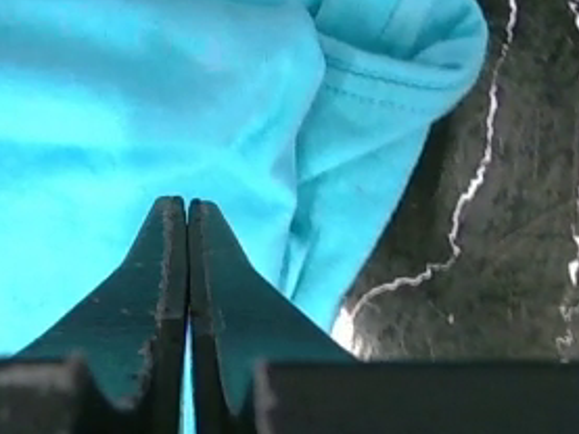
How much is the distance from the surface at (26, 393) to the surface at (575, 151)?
19.5 centimetres
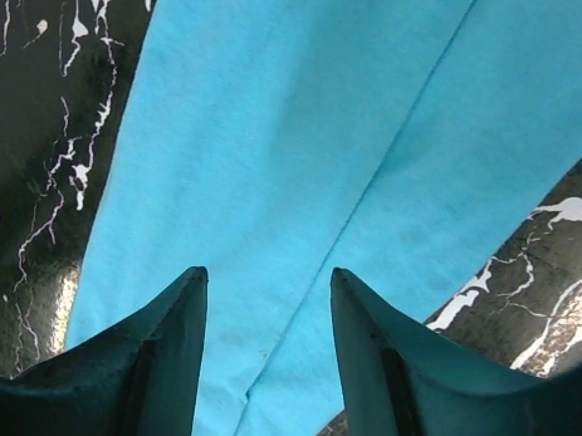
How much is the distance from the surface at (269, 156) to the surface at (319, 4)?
6.1 centimetres
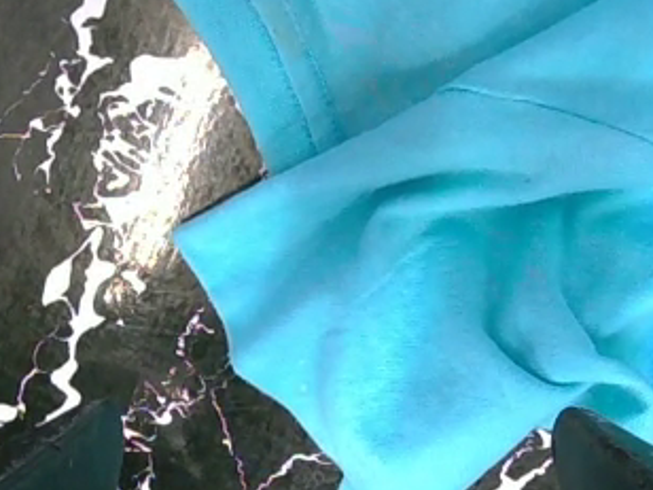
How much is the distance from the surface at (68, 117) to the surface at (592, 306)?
14.4 centimetres
